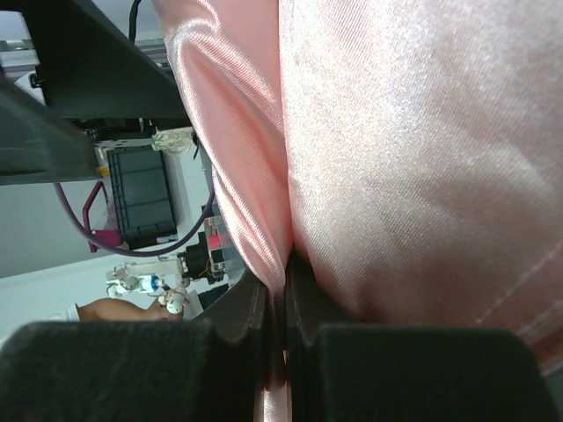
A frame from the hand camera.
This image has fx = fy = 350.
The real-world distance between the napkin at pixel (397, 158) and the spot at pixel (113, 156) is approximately 249.3 cm.
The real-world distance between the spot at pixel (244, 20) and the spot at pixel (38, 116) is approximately 6.7 cm.
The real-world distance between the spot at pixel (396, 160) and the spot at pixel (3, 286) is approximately 287.5 cm.
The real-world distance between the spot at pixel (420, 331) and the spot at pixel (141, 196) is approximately 243.0 cm.
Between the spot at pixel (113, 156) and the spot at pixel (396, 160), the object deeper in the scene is the spot at pixel (113, 156).
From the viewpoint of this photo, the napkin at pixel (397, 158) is 8.3 cm away.
